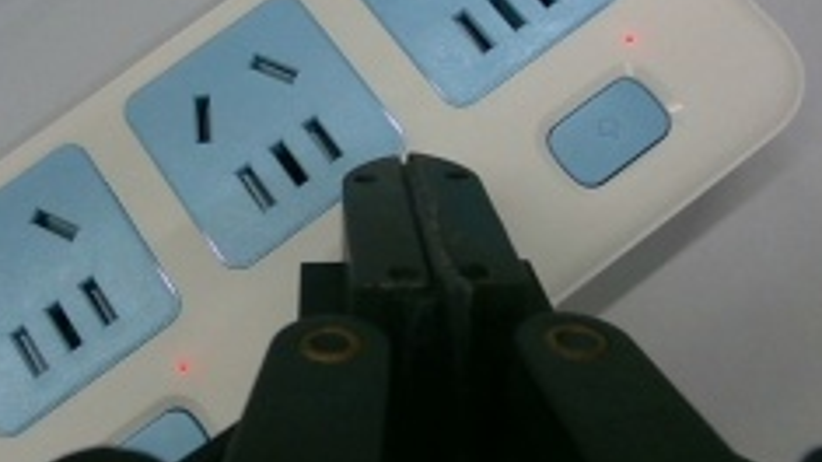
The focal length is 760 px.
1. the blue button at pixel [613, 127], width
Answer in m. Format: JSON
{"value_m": 0.012}
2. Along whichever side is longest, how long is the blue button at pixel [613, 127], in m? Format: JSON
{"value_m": 0.018}
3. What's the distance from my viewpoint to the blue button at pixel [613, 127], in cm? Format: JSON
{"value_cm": 11.5}
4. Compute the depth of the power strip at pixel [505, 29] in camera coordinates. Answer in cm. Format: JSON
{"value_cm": 12.1}
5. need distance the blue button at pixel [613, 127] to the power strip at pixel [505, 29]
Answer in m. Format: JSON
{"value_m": 0.023}
